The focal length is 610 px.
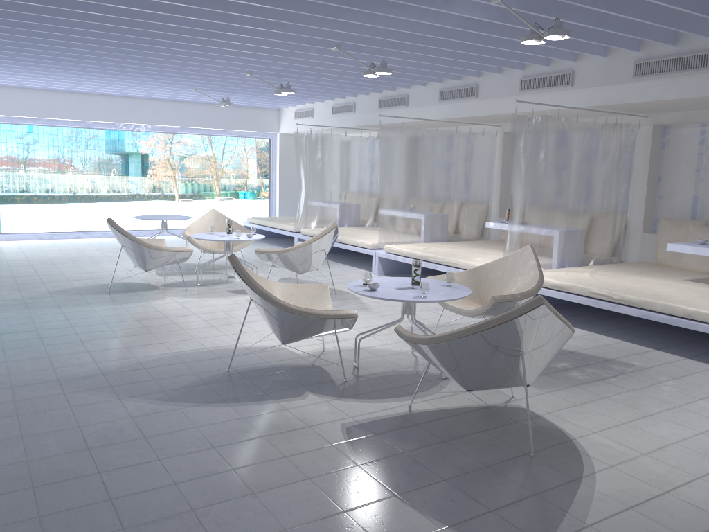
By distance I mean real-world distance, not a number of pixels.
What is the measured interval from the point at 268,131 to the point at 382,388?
9.22 m

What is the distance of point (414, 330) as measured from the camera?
16.8ft

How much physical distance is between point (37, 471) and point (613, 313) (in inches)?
202

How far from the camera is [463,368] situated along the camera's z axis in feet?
9.85

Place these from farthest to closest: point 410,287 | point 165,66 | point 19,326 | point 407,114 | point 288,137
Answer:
1. point 288,137
2. point 407,114
3. point 165,66
4. point 19,326
5. point 410,287

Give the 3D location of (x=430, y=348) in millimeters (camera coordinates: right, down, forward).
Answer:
(370, 401, 2998)

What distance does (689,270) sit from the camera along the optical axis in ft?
20.1

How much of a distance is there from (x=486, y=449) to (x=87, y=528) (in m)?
1.75

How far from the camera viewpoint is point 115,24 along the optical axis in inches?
205

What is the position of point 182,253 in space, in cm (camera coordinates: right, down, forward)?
(-176, -12, 629)

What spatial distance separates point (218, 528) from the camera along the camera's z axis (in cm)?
222

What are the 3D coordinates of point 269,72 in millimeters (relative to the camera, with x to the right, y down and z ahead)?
(-1082, -2468, 7830)

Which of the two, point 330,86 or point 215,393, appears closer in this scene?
point 215,393

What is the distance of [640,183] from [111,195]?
32.2 ft

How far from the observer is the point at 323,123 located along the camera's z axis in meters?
10.7

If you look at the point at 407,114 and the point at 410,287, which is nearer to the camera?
the point at 410,287

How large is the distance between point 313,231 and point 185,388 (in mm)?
5635

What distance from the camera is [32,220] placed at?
38.3 feet

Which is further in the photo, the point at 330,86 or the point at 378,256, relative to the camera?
the point at 330,86

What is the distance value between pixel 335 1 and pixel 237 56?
8.07 ft

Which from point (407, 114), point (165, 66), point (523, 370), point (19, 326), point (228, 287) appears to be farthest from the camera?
point (407, 114)

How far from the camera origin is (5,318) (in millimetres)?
5109

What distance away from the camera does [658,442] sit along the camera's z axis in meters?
3.06
